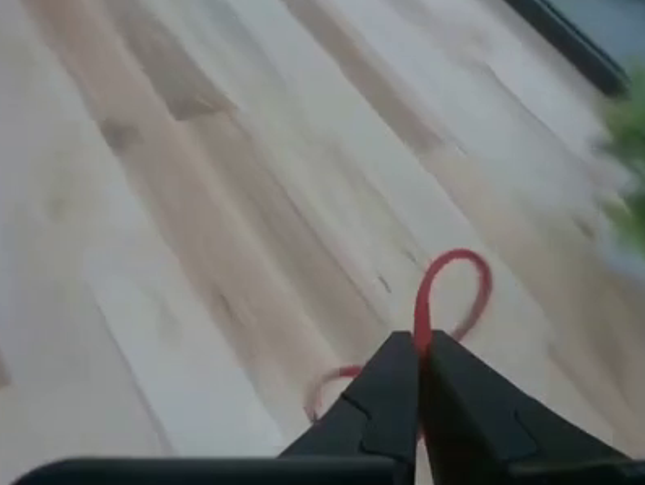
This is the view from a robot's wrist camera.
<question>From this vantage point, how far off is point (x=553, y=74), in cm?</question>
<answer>Close to 46.3 cm.</answer>
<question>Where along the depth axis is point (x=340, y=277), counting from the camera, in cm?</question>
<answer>The camera is 30.1 cm from point (x=340, y=277).</answer>
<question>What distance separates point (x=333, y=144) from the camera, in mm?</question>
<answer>The camera is 357 mm from point (x=333, y=144).</answer>
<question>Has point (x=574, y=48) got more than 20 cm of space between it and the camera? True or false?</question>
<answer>True.</answer>
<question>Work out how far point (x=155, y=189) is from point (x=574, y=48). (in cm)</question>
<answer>I get 40.0 cm.</answer>
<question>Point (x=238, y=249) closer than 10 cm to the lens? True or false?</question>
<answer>False.</answer>
